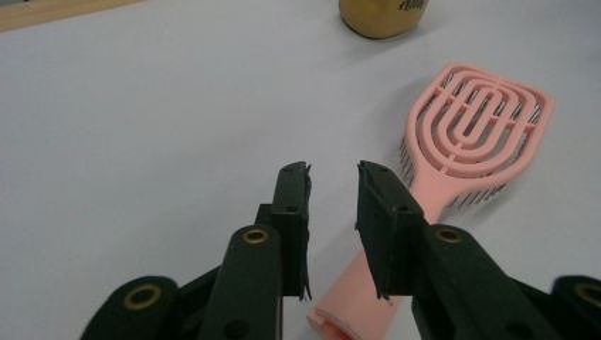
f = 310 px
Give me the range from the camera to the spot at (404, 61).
Depth: 10.9 in.
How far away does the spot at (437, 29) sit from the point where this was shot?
It's roughly 12.2 in from the lens.
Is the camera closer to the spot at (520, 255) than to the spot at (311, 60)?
yep
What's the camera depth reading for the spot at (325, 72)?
Depth: 10.3 in.
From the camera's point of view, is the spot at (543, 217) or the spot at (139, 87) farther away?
That's the spot at (139, 87).
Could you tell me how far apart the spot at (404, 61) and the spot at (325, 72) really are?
They're about 3.0 in apart.
